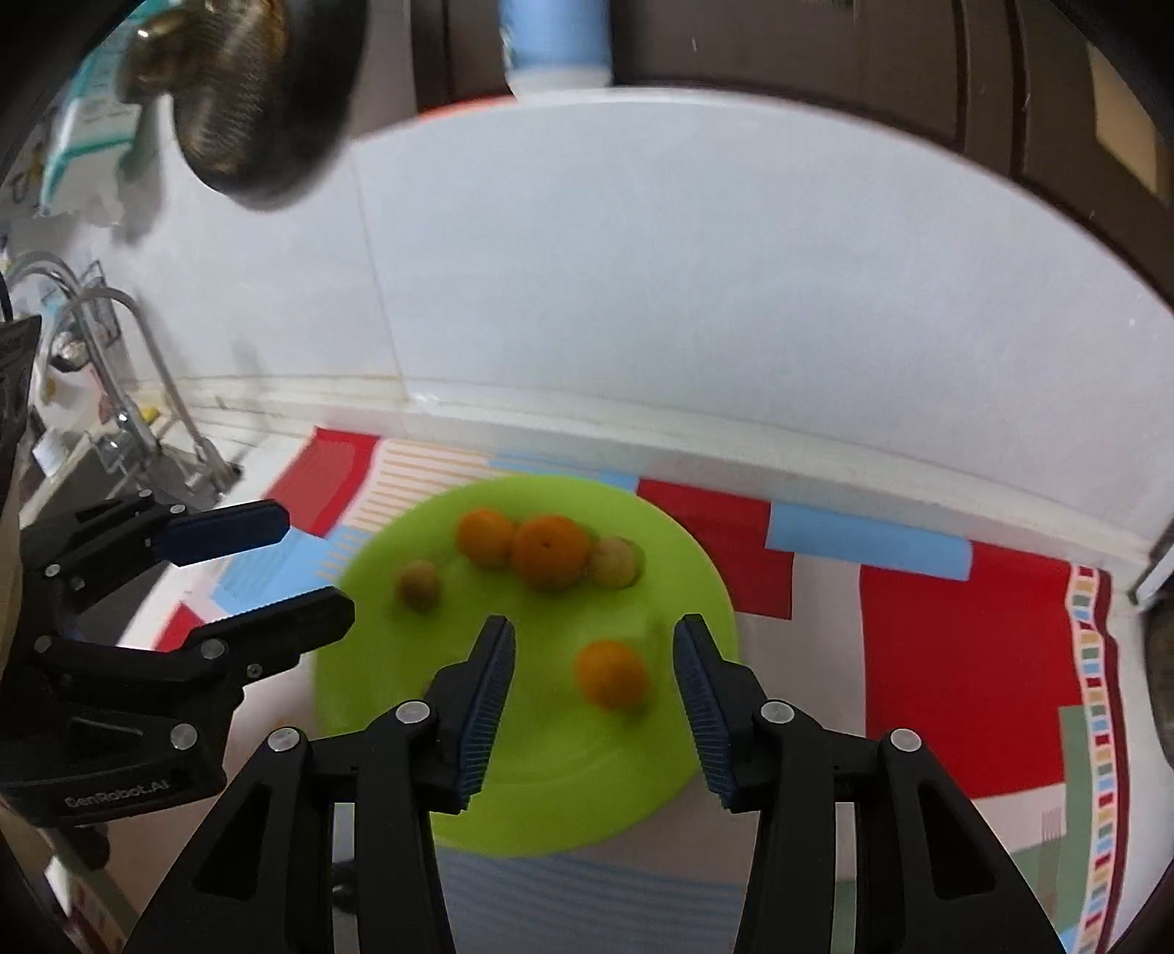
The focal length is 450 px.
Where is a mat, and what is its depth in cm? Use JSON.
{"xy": [954, 646], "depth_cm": 19.9}
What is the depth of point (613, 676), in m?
0.183
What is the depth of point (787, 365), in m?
0.225
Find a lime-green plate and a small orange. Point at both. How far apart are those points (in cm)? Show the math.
Lime-green plate: at (573, 764), depth ~ 17.5 cm
Small orange: at (610, 674), depth ~ 18.4 cm
Difference across the image ~ 4.4 cm
Depth difference = 18.4 - 17.5 = 0.9 cm
Distance = sqrt(difference across the image**2 + depth difference**2) = sqrt(4.4**2 + 0.9**2) = 4.5 cm
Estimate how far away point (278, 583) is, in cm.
25.3
